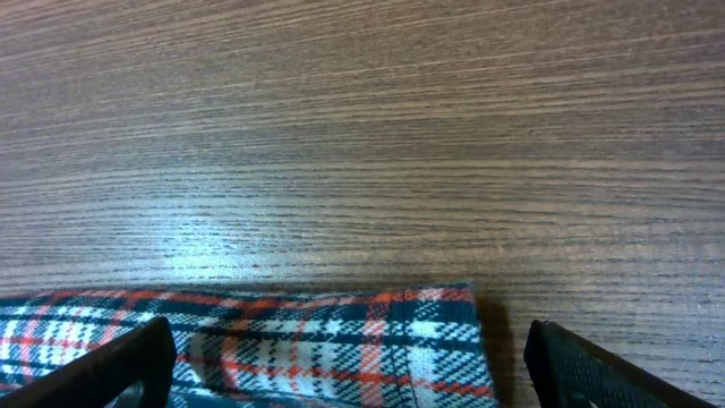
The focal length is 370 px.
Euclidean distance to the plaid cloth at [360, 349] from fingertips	6 mm
